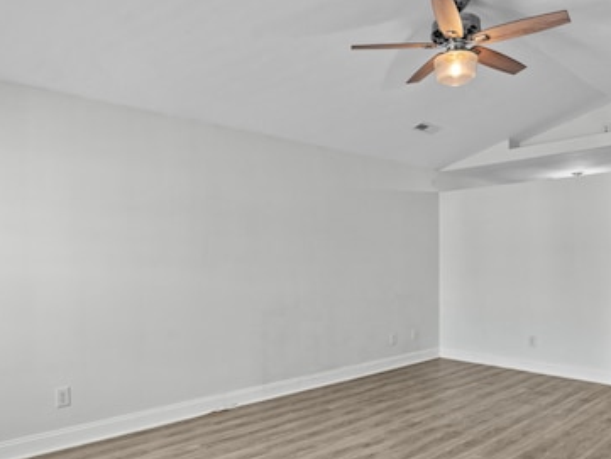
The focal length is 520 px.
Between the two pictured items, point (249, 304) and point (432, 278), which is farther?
point (432, 278)

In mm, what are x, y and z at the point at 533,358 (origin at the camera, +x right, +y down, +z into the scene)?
(2595, 1463, 5710)

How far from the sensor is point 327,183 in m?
5.41

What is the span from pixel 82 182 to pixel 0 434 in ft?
5.67

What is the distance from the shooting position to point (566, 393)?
15.6 ft

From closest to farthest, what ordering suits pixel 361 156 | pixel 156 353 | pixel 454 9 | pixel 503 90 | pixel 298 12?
pixel 454 9 → pixel 298 12 → pixel 156 353 → pixel 503 90 → pixel 361 156

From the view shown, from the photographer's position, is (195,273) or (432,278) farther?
(432,278)

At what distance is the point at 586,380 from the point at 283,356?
3188mm

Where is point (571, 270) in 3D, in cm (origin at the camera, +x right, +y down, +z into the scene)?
(290, 45, 553)

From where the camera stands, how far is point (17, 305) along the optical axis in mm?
3445

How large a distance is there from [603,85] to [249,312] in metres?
3.88

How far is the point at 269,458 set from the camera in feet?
11.0

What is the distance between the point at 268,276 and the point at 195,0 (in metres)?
2.49

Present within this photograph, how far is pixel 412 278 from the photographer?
20.5 feet

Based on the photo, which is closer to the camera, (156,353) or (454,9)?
(454,9)

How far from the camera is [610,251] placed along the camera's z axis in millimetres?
5217

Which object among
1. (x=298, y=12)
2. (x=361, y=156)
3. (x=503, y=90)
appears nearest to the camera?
(x=298, y=12)

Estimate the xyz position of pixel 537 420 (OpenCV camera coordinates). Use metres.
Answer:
(1.86, 1.53, 3.99)

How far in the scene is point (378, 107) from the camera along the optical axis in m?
4.80

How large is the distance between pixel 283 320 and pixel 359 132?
200cm

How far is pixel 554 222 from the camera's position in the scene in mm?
5694

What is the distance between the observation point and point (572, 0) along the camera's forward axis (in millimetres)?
3176

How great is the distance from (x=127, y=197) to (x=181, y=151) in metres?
0.60
